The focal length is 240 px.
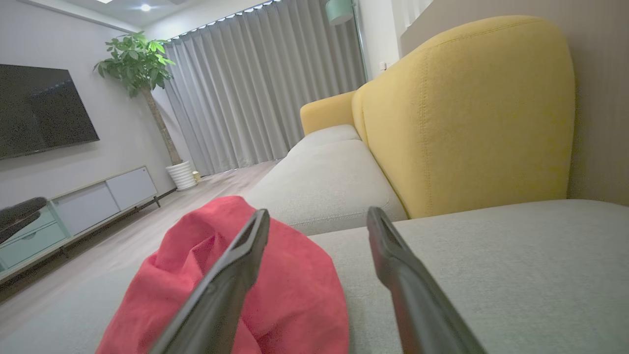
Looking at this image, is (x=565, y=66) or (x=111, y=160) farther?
(x=111, y=160)

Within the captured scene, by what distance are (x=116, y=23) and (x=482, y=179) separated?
14.286ft

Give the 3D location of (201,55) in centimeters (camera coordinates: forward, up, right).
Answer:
(349.1, 207.7, -165.8)

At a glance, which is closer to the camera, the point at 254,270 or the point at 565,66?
the point at 254,270

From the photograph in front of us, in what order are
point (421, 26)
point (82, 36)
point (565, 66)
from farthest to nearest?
1. point (82, 36)
2. point (421, 26)
3. point (565, 66)

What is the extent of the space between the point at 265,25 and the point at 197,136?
6.376 ft

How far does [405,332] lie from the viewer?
0.223 ft

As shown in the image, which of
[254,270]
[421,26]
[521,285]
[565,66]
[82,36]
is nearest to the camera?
[254,270]

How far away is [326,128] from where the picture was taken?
2.691m

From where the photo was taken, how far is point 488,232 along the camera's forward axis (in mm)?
331

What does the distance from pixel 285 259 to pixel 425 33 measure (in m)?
1.344

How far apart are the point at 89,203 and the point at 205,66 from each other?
8.286ft

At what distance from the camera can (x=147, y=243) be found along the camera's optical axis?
1.744 m

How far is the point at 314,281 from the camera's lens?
0.721 ft

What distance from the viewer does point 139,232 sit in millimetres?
2030

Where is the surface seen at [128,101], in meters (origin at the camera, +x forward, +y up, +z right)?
(2.993, 1.210, -2.354)

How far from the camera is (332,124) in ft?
9.092

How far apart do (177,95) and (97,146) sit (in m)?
1.620

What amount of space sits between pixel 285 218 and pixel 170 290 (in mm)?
468

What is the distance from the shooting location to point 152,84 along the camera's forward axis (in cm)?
296.1

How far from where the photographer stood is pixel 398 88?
1.804 ft

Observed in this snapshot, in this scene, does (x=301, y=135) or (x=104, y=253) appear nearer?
(x=104, y=253)

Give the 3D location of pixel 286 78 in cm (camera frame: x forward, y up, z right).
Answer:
(348.4, 170.8, -40.7)
